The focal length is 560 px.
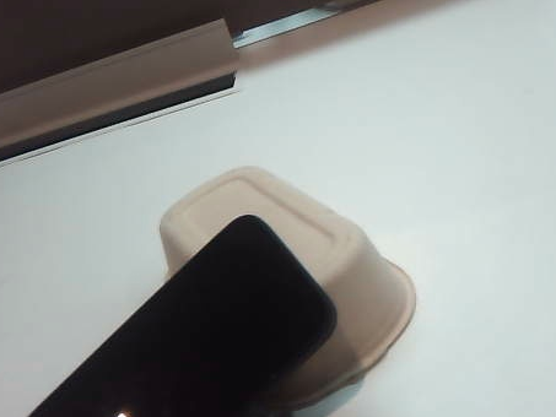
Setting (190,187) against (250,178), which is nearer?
(250,178)

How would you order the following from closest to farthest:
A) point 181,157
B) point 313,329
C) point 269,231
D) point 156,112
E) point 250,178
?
point 313,329
point 269,231
point 250,178
point 181,157
point 156,112

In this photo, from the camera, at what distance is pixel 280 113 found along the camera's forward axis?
566 millimetres

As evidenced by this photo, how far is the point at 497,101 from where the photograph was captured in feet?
1.44

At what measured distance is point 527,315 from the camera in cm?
26.8

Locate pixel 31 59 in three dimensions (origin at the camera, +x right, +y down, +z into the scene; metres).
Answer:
(-0.330, -0.201, 0.788)

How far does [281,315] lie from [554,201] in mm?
188

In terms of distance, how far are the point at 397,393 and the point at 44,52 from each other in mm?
702

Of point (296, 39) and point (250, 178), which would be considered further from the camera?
point (296, 39)

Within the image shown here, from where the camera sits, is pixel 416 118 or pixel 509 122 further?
pixel 416 118

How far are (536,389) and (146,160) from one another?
0.45 metres

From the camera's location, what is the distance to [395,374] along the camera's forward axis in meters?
0.27

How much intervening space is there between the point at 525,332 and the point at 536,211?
93 mm

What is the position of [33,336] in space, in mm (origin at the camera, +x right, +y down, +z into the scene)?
(-170, 90, 407)

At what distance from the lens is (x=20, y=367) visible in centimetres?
38.4

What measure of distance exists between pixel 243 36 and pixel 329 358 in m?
0.61

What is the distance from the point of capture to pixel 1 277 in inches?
19.42

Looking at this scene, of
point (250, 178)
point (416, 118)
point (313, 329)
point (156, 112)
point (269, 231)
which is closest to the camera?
point (313, 329)

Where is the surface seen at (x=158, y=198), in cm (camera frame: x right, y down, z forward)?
(-10.6, -0.9, 51.0)

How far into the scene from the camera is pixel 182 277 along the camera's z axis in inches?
11.19

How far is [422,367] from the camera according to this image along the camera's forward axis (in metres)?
0.27

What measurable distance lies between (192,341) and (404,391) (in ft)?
0.34

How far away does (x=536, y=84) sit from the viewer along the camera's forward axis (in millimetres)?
439
